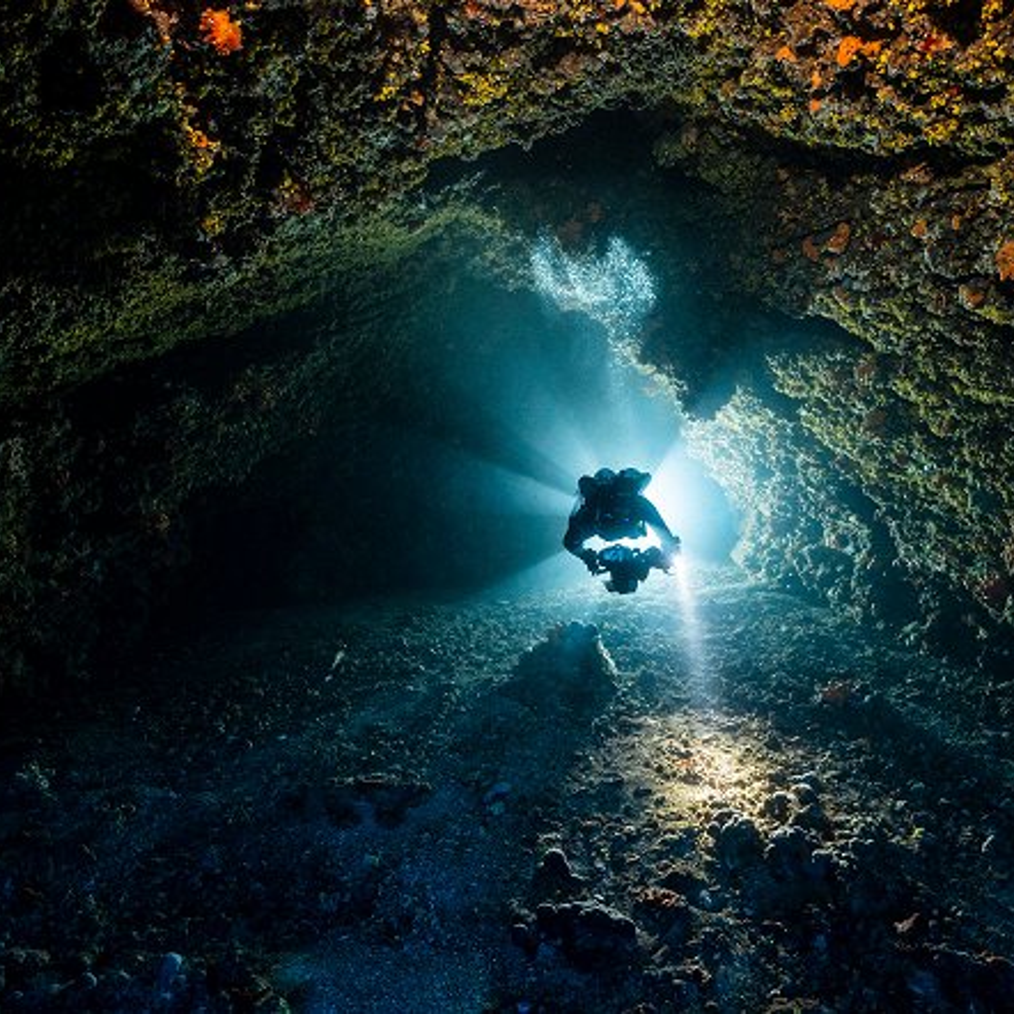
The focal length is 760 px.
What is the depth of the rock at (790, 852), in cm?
370.6
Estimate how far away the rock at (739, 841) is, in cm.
382.6
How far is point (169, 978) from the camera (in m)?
3.109
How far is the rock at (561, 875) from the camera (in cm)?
371.9
